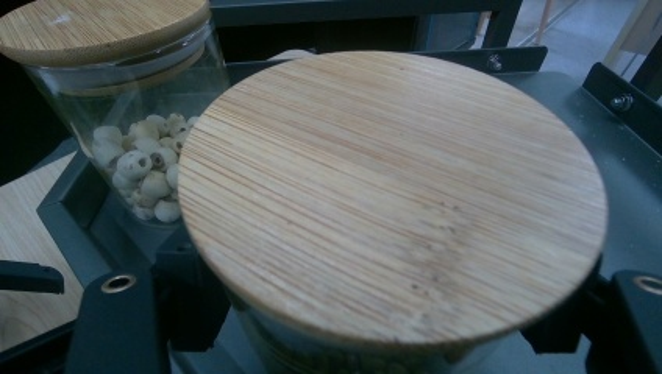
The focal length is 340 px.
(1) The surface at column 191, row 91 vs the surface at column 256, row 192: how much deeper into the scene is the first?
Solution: About 1.9 inches
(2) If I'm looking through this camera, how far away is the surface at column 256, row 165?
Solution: About 2.8 inches
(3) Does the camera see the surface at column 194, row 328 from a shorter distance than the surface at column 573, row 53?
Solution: Yes
